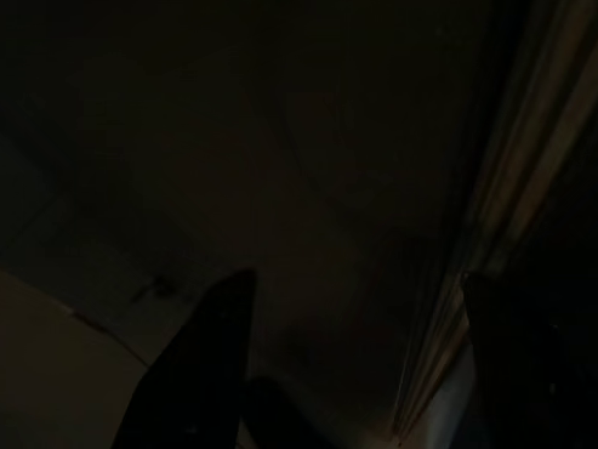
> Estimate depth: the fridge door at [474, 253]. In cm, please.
Roughly 9.9 cm from the viewpoint.
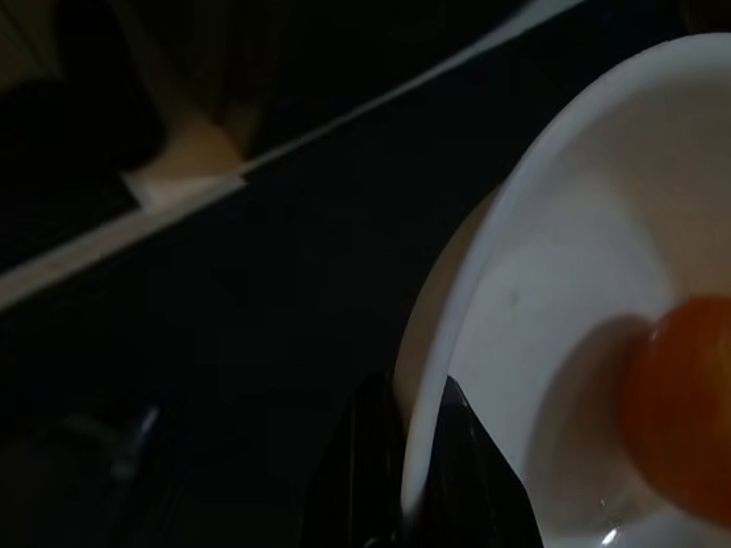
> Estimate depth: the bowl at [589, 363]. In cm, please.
Roughly 14.0 cm from the viewpoint.
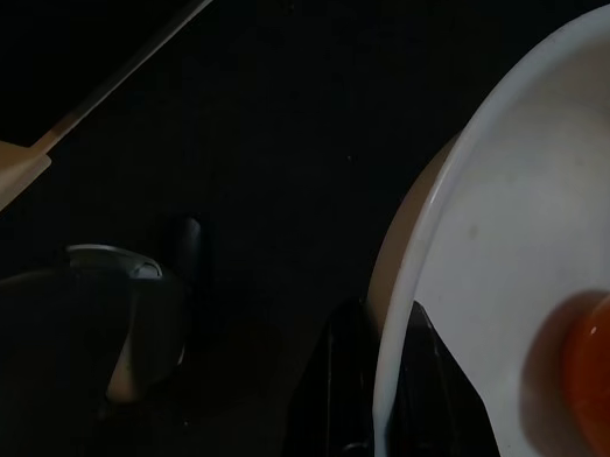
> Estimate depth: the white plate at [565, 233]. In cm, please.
Roughly 13.2 cm from the viewpoint.
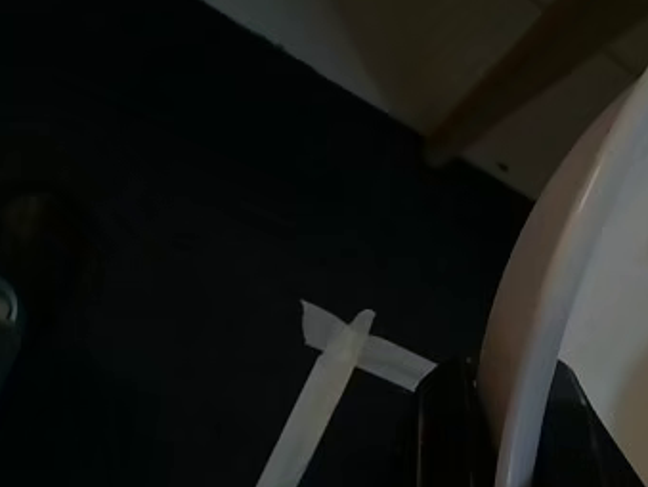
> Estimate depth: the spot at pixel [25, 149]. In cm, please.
Roughly 61.3 cm from the viewpoint.
